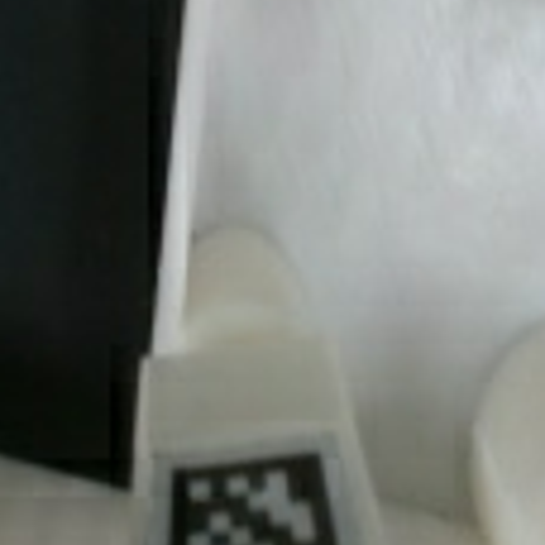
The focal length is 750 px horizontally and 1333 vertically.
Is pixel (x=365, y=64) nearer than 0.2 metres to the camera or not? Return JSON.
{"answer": true}

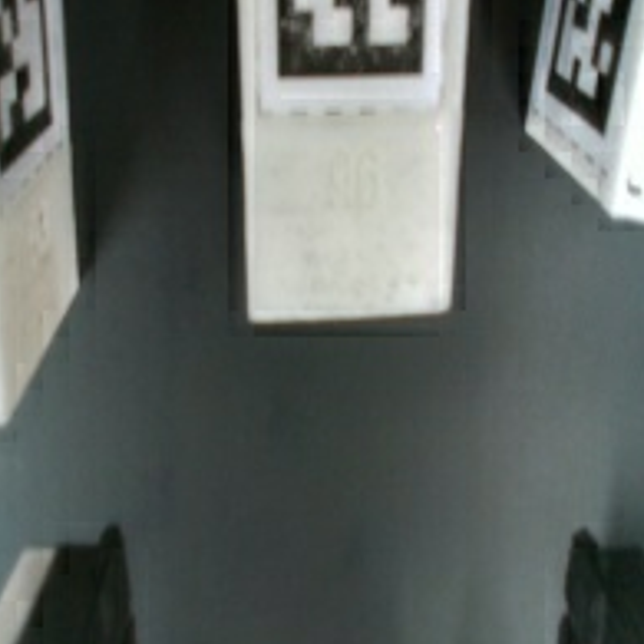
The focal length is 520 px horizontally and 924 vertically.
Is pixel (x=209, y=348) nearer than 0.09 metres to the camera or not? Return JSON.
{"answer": false}

